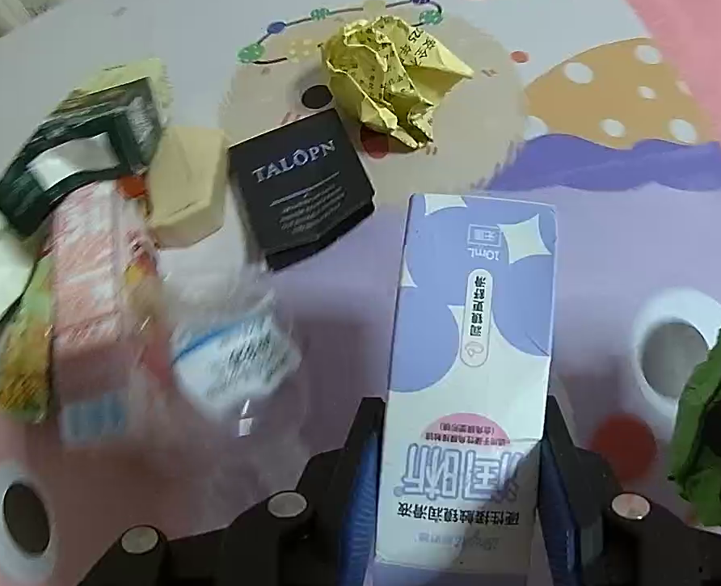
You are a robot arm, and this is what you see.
### Tell me the distance from the camera to point (322, 254). In m, please.
approximately 0.233 metres

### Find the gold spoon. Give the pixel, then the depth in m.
not in the image

